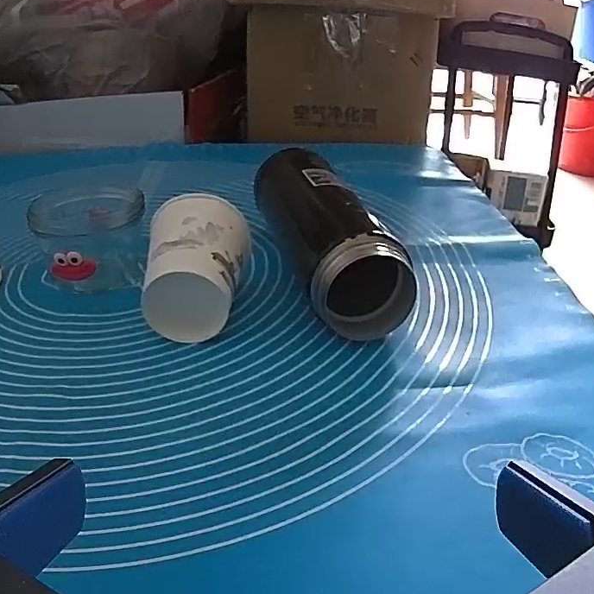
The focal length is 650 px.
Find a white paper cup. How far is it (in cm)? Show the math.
Position in the image: (191, 268)
Edge pixels: (146, 261), (243, 275)
Size in pixels = √((243 − 146)² + (275 − 261)²) = 98 px
True size ≈ 5.7 cm
Distance = focal length × true size / size in pixels = 650 × 5.7 / 98 = 37.8 cm
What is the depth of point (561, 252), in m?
1.59
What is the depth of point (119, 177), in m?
0.63
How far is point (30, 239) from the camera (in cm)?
50.0
